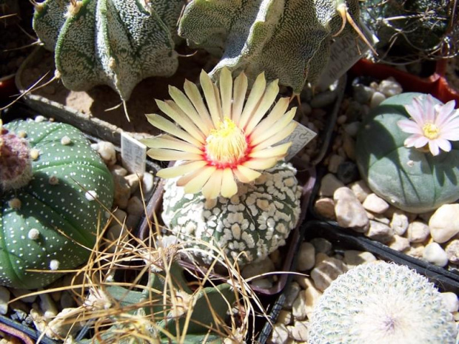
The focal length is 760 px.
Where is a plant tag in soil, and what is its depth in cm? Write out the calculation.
Location: (345, 55)
Edge pixels: (317, 88), (368, 28)
Size in pixels = √((368 − 317)² + (88 − 28)²) = 79 px
Actual size ≈ 3.3 cm
Depth = focal length × actual size ÷ size in pixels = 760 × 3.3 ÷ 79 = 31.7 cm
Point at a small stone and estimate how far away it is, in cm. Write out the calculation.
Location: (349, 210)
Edge pixels: (337, 189), (362, 231)
Size in pixels = √((362 − 337)² + (231 − 189)²) = 49 px
Actual size ≈ 2.0 cm
Depth = focal length × actual size ÷ size in pixels = 760 × 2.0 ÷ 49 = 31.0 cm
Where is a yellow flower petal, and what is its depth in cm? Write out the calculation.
Location: (170, 144)
Edge pixels: (141, 140), (201, 151)
Size in pixels = √((201 − 141)² + (151 − 140)²) = 61 px
Actual size ≈ 2.1 cm
Depth = focal length × actual size ÷ size in pixels = 760 × 2.1 ÷ 61 = 26.2 cm
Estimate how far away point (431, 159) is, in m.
0.303
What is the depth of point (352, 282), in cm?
25.7
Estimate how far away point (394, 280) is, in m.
0.252
